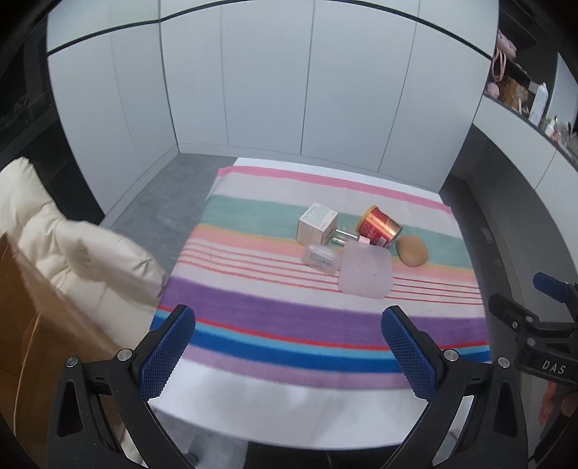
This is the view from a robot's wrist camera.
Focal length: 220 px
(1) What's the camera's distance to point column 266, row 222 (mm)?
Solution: 389 mm
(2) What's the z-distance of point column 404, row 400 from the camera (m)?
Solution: 0.210 m
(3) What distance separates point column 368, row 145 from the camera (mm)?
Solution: 1083 mm
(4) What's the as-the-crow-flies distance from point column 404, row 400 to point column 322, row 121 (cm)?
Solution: 120.3 cm
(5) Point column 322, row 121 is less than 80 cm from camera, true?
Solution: No
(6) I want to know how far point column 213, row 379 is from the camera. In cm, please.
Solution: 22.6 cm
